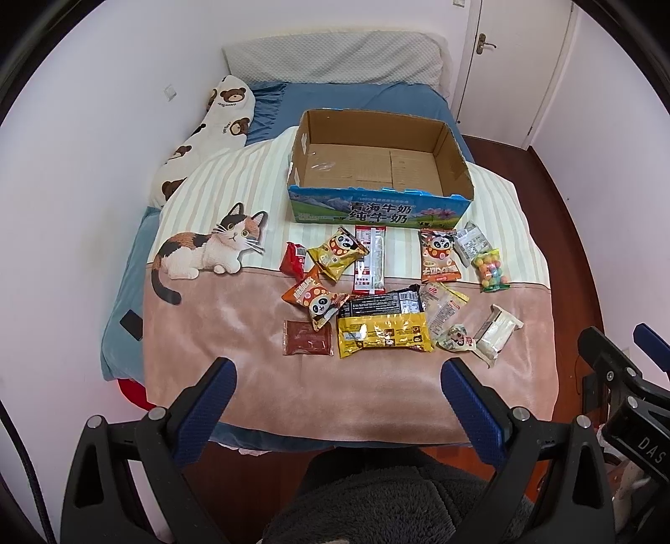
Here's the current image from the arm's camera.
Input: Locate the cardboard box and estimate the distance from the camera (centimetres). Not visible? Then just say "absent".
Output: (379, 168), 55.6 cm
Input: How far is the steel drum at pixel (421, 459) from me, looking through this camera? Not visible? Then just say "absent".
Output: absent
Input: Say the depth of the blanket at pixel (235, 331). Not visible? Then just say "absent".
Output: 44.5 cm
Input: Tell me the distance from the viewpoint to the surface at (463, 291).
Output: 46.2 cm
Input: Need depth of the surface at (292, 195) from the camera.
Output: 41.0 cm
